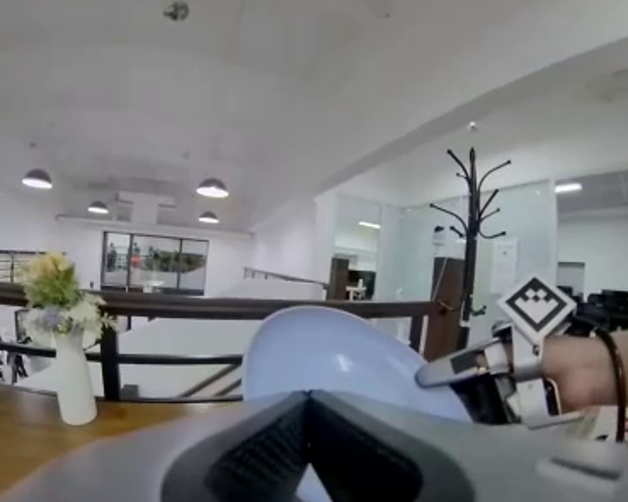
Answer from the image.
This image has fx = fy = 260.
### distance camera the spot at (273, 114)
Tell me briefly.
Somewhere near 3.81m.

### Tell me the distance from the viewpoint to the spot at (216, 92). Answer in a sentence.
Its depth is about 3.24m.

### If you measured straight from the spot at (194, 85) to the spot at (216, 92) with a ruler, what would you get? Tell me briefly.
Just about 0.33m.

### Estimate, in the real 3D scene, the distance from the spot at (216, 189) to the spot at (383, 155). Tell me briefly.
2.83m or so.

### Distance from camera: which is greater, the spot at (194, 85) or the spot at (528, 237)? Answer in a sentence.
My answer is the spot at (194, 85).

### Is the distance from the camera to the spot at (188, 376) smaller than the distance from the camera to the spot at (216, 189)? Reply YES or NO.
YES.

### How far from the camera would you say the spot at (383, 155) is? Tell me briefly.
Around 2.15m.

